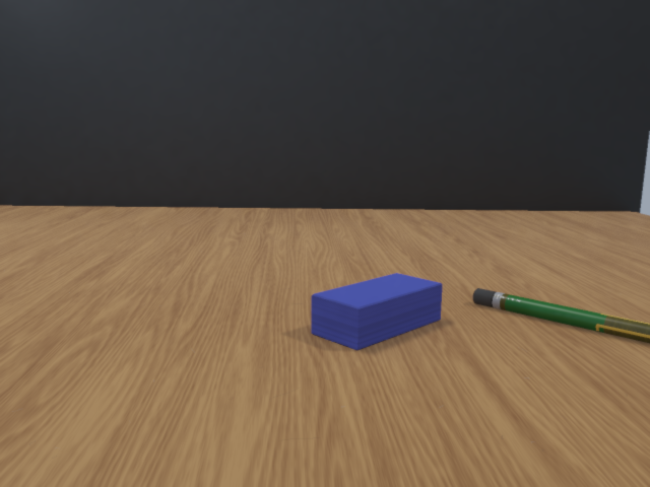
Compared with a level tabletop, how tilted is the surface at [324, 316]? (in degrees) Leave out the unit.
90
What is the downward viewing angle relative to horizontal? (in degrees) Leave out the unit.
11
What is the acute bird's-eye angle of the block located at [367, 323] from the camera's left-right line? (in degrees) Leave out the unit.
45
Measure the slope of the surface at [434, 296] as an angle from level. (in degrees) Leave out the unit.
90
